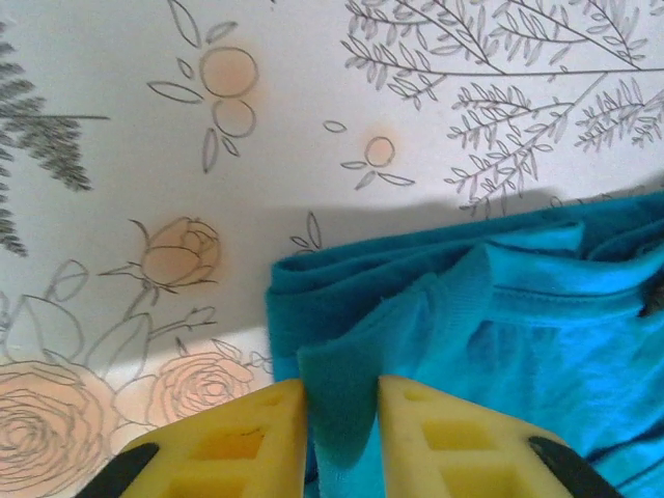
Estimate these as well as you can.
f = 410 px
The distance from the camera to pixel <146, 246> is 96 millimeters.
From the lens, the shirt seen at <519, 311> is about 123 millimeters away.
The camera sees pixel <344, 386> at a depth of 91 millimeters.
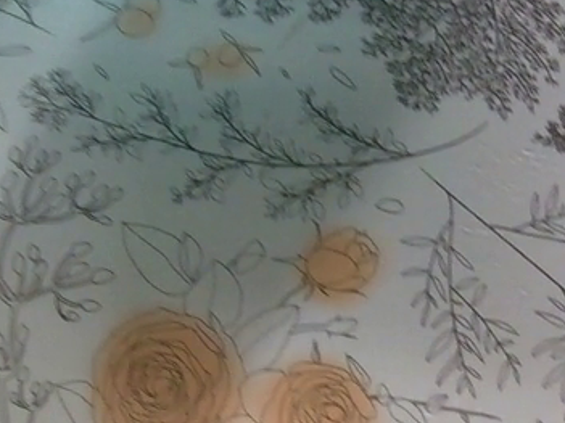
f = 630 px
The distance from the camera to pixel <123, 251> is 173 millimeters.
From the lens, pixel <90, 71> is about 184 millimeters away.
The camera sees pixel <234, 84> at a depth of 180 millimeters.
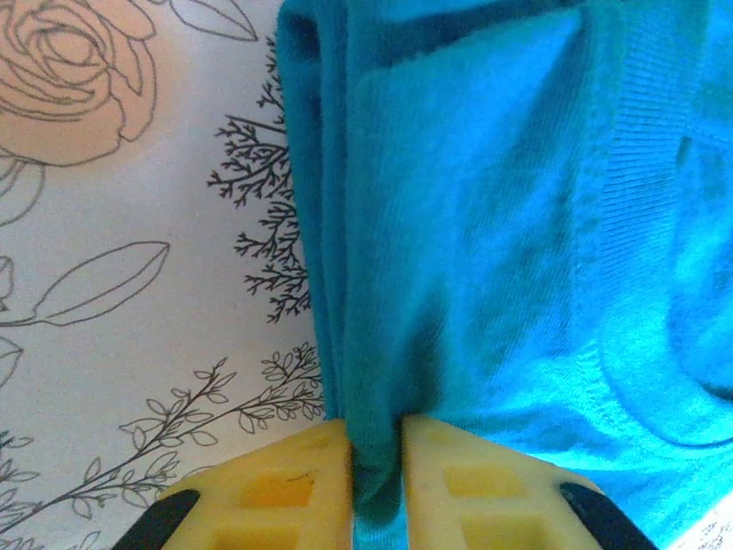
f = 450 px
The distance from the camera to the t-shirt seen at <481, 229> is 92 millimeters.
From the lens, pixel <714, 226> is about 128 millimeters away.
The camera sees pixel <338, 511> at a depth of 62 millimeters.
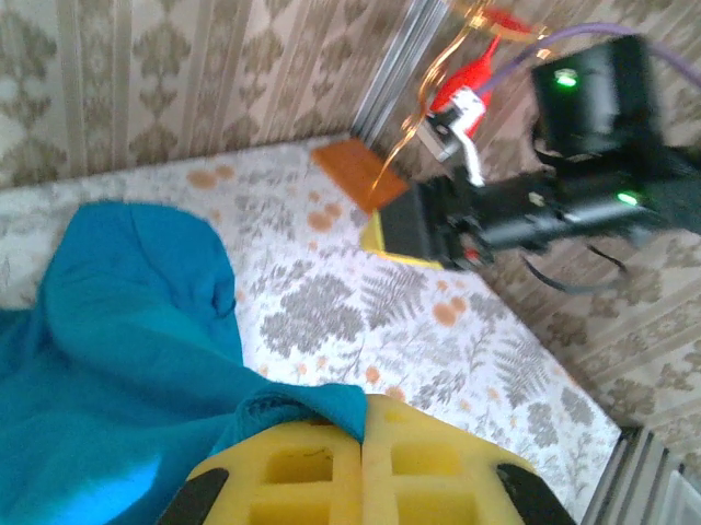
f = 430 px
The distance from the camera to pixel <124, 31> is 441 millimeters.
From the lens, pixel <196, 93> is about 561 millimeters away.
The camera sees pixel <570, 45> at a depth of 591 millimeters.
